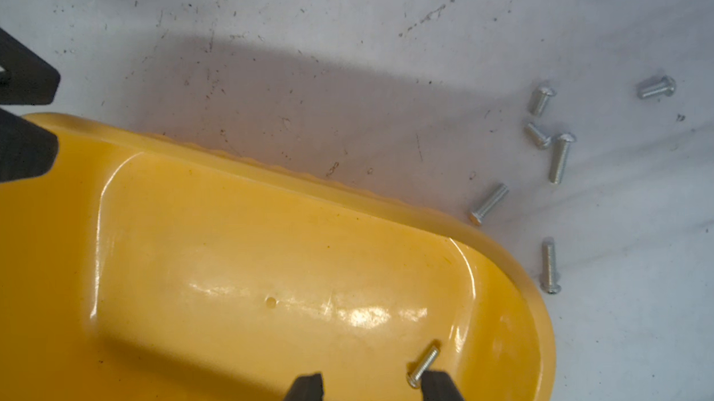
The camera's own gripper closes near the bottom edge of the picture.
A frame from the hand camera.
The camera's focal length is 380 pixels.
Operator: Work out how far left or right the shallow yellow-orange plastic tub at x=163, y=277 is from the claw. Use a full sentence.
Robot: The lateral shift required before the jaws line up with the shallow yellow-orange plastic tub is 11.9 centimeters to the left.
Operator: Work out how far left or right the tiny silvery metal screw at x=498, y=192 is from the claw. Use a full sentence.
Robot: The lateral shift required before the jaws line up with the tiny silvery metal screw at x=498, y=192 is 6.4 centimeters to the right.
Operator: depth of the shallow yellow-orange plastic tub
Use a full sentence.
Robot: The scene depth at the shallow yellow-orange plastic tub is 22.1 centimeters.
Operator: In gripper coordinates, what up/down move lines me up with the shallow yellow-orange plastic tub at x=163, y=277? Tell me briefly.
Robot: Shift 5.9 centimeters down.
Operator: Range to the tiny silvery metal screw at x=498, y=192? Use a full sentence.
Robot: The picture puts the tiny silvery metal screw at x=498, y=192 at a depth of 19.4 centimeters.
